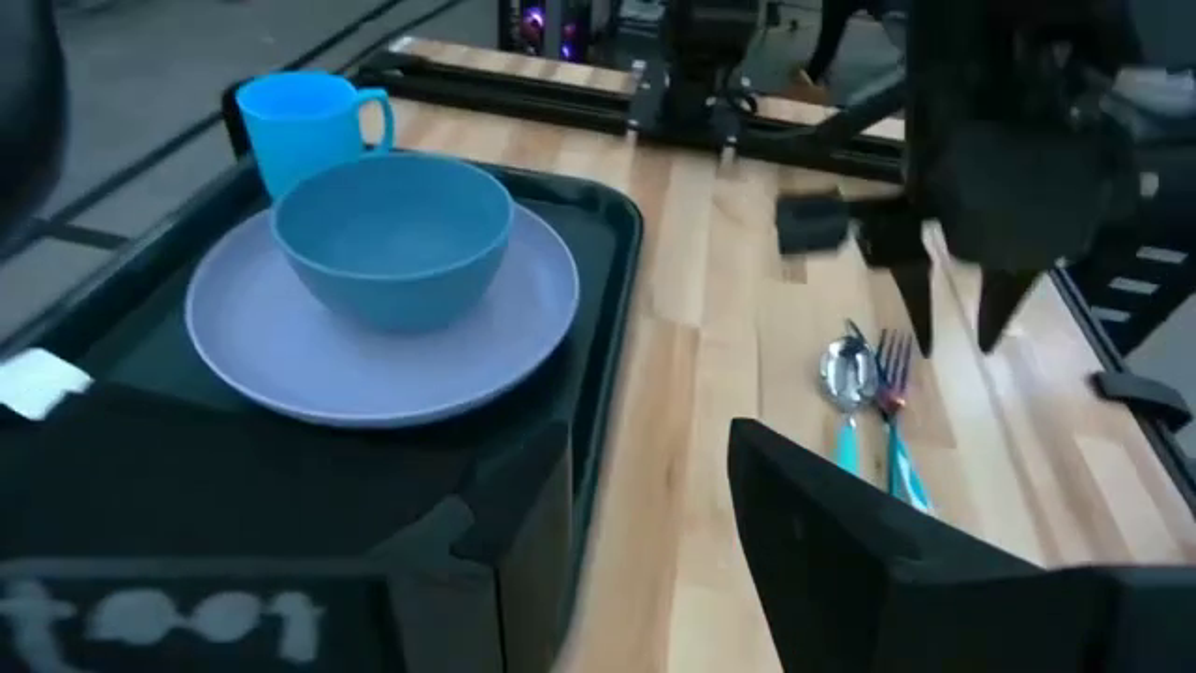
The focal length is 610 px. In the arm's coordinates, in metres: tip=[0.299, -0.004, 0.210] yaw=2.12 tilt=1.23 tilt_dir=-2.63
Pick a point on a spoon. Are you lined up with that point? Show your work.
Spoon: at (849, 374)
Where the gripper would land, going straight down: below the picture
Offset right in the picture ≈ 0.176 m
Offset up in the picture ≈ 0.228 m
Picture right, in the arm's axes = (cos(yaw), sin(yaw)) = (cos(2.12), sin(2.12)) = (-0.522, 0.853)
Picture up, in the arm's axes = (-sin(yaw), cos(yaw)) = (-0.853, -0.522)
Move = offset right · picture right + offset up · picture up = 0.176 · (-0.522, 0.853) + 0.228 · (-0.853, -0.522) = (-0.286, 0.031) m
Goal = tip + move = (0.299, -0.004) + (-0.286, 0.031) = (0.013, 0.027) m
Distance to move = √((-0.286)² + 0.031²) = 0.288 m
Lined up (within 0.02 m)? 0.288 ≥ 0.02, so no
